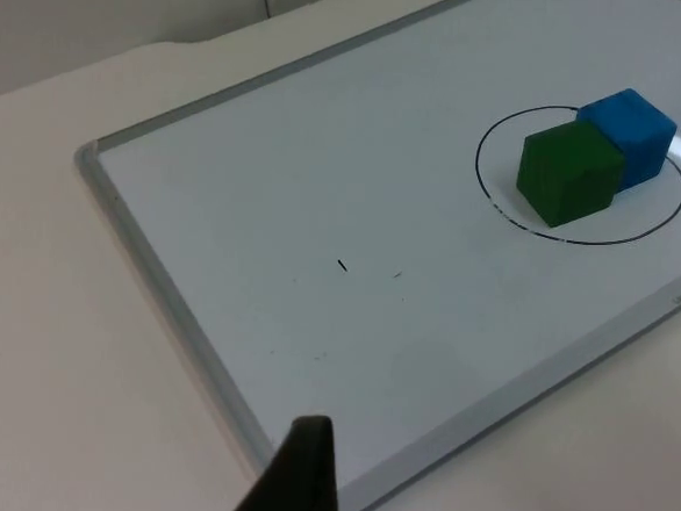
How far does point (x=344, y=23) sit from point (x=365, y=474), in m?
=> ~0.483 metres
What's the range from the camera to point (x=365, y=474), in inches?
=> ~15.8 inches
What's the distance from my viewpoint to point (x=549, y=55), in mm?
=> ~661 millimetres
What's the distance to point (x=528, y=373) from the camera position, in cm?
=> ~43.9 centimetres
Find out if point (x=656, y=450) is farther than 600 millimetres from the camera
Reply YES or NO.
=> NO
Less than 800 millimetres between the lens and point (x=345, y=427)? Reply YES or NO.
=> YES
